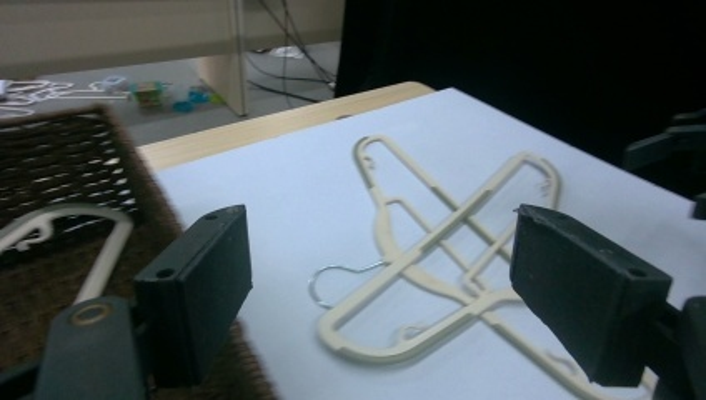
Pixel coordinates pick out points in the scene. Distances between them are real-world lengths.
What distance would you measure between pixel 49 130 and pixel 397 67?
4.501 ft

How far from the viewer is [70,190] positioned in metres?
0.308

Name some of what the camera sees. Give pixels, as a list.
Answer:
- crossed hangers (450, 257)

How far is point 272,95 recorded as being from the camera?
6.568 ft

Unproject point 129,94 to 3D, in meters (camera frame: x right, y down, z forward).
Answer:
(-1.172, -0.554, 1.873)

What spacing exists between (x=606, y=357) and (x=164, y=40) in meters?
1.741

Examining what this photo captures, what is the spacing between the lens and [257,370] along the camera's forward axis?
0.163m

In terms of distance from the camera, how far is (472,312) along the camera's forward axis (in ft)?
1.043

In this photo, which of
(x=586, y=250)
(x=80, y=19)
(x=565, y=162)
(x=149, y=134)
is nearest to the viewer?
(x=586, y=250)

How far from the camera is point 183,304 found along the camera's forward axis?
65 millimetres

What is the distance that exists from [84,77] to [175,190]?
2128mm

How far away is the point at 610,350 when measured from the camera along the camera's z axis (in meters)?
0.069

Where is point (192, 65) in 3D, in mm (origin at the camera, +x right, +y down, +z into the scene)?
(-956, -797, 2131)

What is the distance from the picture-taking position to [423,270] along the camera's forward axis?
0.354 m

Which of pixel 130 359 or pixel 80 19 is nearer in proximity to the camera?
pixel 130 359

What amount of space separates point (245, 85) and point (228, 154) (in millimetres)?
1408

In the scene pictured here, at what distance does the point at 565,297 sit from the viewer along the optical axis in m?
0.080
